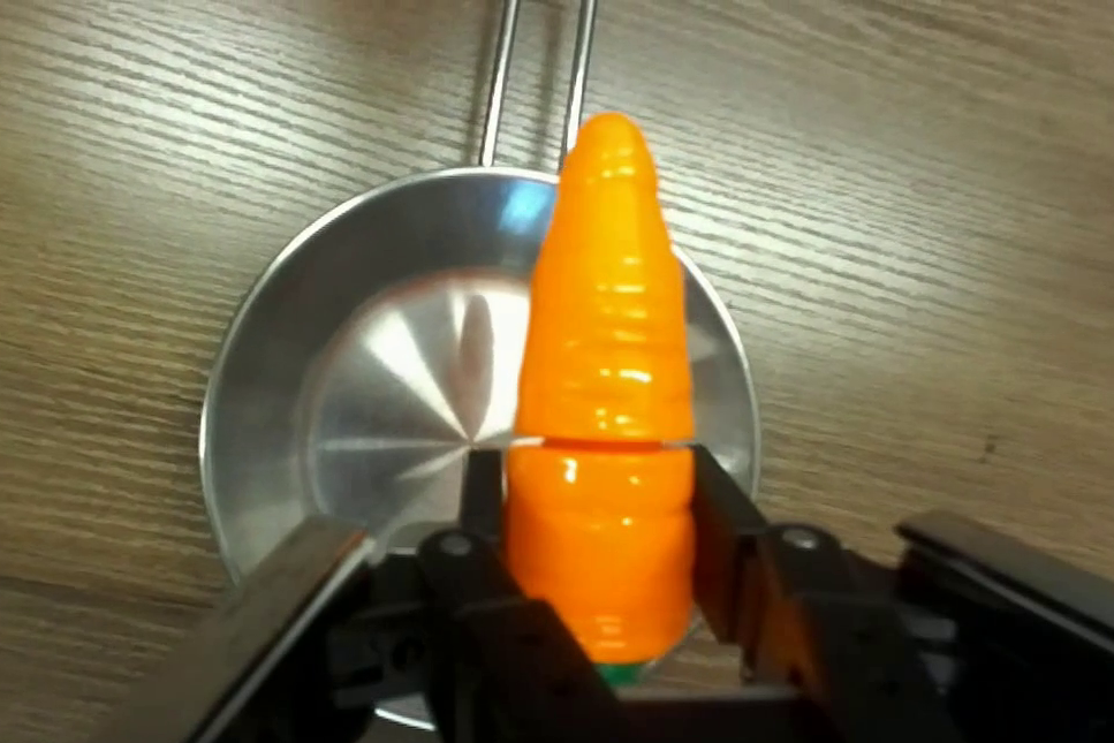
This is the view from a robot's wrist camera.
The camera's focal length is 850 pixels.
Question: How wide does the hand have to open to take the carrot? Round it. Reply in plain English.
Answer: Looks like 1 inch.

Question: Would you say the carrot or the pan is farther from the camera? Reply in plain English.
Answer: Looks like the pan.

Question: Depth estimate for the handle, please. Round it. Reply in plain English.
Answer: Close to 9 inches.

